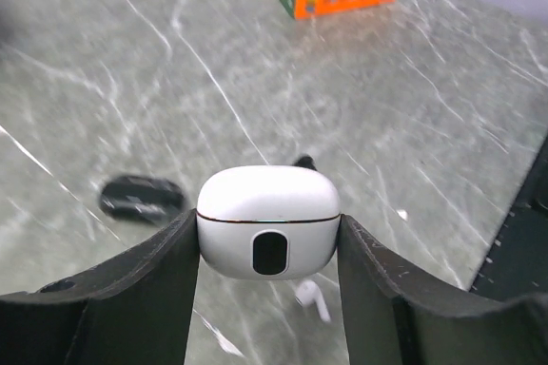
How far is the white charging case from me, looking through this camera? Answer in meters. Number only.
0.129

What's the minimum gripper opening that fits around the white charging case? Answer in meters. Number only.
0.051

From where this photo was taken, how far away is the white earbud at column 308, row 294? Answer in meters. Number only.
0.266

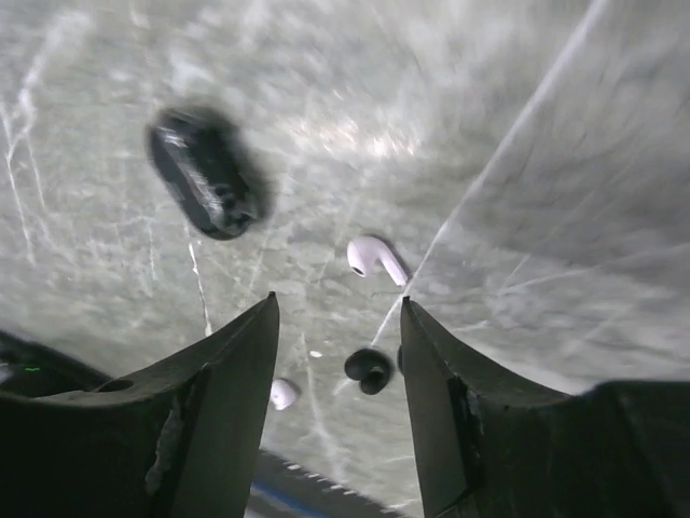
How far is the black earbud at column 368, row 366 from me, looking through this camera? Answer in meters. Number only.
0.230

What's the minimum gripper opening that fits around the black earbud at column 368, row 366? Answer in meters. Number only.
0.026

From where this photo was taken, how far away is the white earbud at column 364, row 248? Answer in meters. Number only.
0.200

